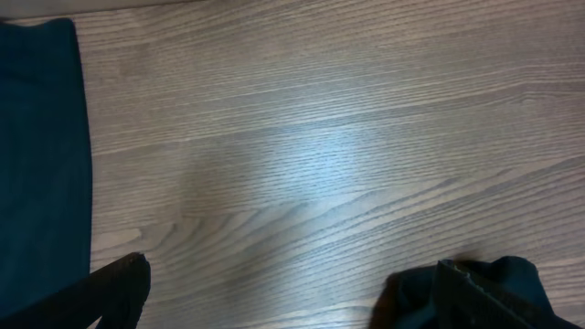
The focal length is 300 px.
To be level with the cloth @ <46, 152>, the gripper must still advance 9 inches.
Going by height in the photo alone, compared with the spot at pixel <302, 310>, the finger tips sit higher.
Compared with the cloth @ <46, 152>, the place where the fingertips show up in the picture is lower.
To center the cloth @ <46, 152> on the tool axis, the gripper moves 10 inches left and 2 inches down.
